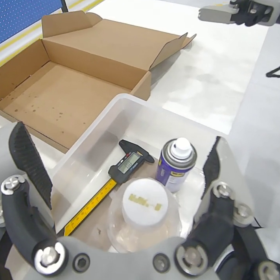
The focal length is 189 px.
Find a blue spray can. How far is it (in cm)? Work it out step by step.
Location: (176, 165)
Edges: (160, 153), (189, 172)
Size in the image = √((189 - 160)² + (172 - 153)²) = 35 px
True size ≈ 4.0 cm
Depth = focal length · true size / size in the image = 189 · 4.0 / 35 = 21.6 cm
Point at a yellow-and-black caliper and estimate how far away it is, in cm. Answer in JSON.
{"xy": [124, 168], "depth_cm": 31.0}
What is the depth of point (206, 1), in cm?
239.5
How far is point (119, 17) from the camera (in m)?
0.648
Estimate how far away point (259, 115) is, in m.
1.256
